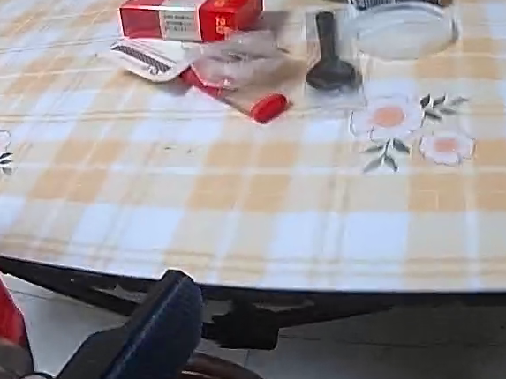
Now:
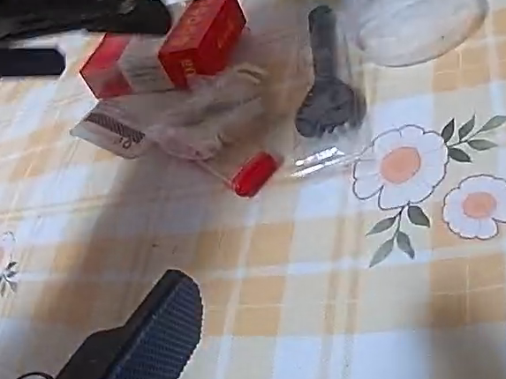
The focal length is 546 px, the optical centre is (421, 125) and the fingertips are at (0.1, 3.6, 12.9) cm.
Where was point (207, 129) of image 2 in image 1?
[239, 67]
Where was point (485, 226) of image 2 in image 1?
[450, 158]
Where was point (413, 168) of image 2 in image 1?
[398, 119]
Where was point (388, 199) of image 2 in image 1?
[378, 135]
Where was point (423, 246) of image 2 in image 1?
[404, 164]
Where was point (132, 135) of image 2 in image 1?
[159, 65]
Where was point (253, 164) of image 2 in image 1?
[269, 101]
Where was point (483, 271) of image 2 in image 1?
[448, 181]
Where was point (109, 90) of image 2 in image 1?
[138, 32]
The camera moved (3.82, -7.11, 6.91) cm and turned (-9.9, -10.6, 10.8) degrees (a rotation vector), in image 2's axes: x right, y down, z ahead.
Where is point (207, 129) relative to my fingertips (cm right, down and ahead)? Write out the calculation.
Same point in image 1: (239, 67)
Lens distortion: large, but it has little effect on this depth
With the camera's turn undone = (239, 67) rotated by (9.9, 10.6, -10.8) degrees = (326, 0)
Disparity in y = 0 - 129 = -129 px
Pixels from centre = 0 - 125 = -125 px
Depth = (focal length * move down - pixels from centre * move ahead) / disparity = (546 * (-7.11) - (-125) * 6.91) / (-129) = (-3882.06 - (-863.75)) / (-129) = -3018.31 / (-129) = 23.4 cm
Right of the camera ~ -9.7 cm
Down from the camera ~ 0.2 cm
Offset = (right, down, depth) - fingertips = (-9.7, 0.2, 23.4) - (0.1, 3.6, 12.9) = (-9.8, -3.4, 10.5) cm
Is that point where the fingertips would close? no
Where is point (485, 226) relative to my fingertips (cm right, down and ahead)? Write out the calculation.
Same point in image 1: (450, 158)
Lens distortion: small
With the camera's turn undone = (450, 158) rotated by (9.9, 10.6, -10.8) degrees = (550, 47)
Disparity in y = 47 - 226 = -179 px
Pixels from centre = 47 - 125 = -78 px
Depth = (focal length * move down - pixels from centre * move ahead) / disparity = (546 * (-7.11) - (-78) * 6.91) / (-179) = (-3882.06 - (-538.98)) / (-179) = -3343.08 / (-179) = 18.7 cm
Right of the camera = (x - centre x) * depth / focal length = (485 - 421) * 18.7 / 546 = 2.2 cm
Down from the camera = (y - centre y) * depth / focal length = (226 - 125) * 18.7 / 546 = 3.5 cm
Offset = (right, down, depth) - fingertips = (2.2, 3.5, 18.7) - (0.1, 3.6, 12.9) = (2.1, -0.1, 5.8) cm
Is that point where the fingertips would close? no
